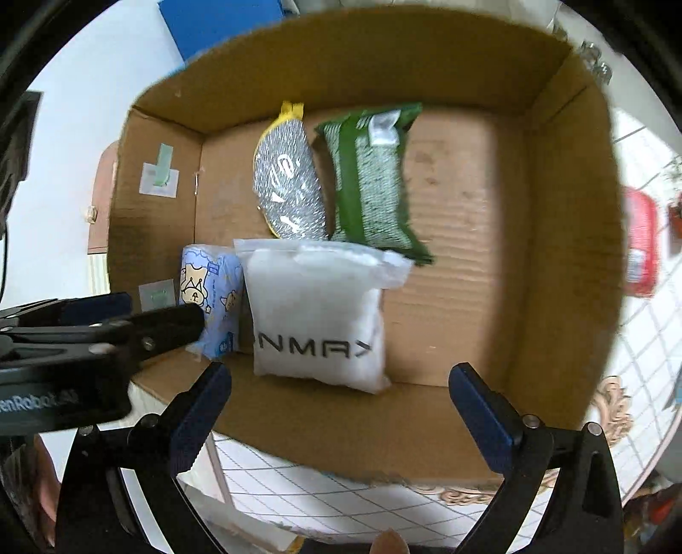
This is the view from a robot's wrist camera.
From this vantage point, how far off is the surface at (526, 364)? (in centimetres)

Somewhere near 17.0 centimetres.

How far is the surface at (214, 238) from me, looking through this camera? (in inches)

I'd say 9.6 inches.

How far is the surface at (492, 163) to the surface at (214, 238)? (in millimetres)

The distance is about 266 millimetres.

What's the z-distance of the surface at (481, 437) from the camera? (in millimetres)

It's about 73 millimetres away.

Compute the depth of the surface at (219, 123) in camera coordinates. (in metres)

Looks like 0.201 metres.

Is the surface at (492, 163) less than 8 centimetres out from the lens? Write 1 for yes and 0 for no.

0

